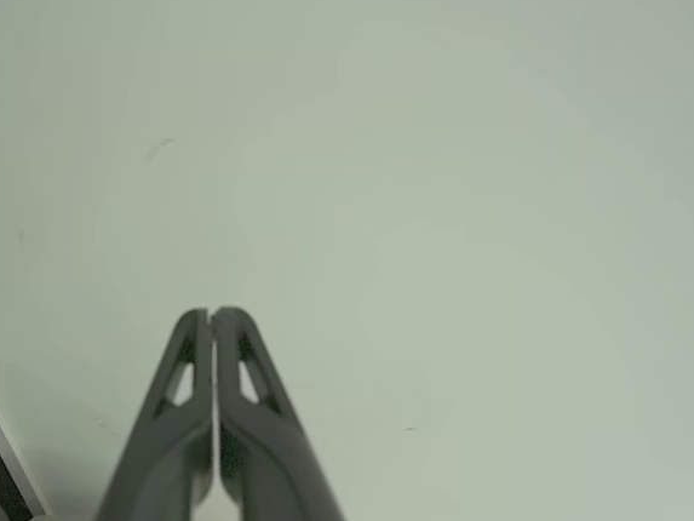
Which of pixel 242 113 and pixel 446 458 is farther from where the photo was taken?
pixel 446 458

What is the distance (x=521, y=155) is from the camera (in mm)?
609

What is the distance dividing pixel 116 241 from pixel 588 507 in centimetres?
71.1

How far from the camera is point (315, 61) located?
540 millimetres

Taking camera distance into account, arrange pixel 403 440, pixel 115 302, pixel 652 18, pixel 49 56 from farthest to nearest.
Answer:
pixel 403 440
pixel 115 302
pixel 652 18
pixel 49 56

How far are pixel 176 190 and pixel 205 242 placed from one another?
0.216 feet

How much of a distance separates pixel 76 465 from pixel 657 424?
743 mm

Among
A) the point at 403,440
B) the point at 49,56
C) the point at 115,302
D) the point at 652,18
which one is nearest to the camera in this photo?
the point at 49,56

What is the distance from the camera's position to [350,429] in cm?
76.4

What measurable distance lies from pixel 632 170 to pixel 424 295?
22.3 cm

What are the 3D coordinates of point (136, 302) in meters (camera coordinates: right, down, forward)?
(-0.236, 0.047, 0.641)

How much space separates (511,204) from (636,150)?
0.114 m

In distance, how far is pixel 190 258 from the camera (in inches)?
24.48

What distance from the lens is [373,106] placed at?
567 mm

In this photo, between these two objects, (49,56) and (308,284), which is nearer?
(49,56)

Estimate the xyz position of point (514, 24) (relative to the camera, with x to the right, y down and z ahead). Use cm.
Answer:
(13.7, -20.0, 54.9)

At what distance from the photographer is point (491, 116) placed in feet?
1.925

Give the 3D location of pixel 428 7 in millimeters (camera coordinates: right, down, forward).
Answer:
(66, -214, 533)

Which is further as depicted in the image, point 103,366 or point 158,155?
point 103,366

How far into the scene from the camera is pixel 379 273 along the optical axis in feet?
2.154

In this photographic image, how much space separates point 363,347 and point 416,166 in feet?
0.720

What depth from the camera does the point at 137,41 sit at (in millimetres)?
509

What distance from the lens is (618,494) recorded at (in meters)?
0.856
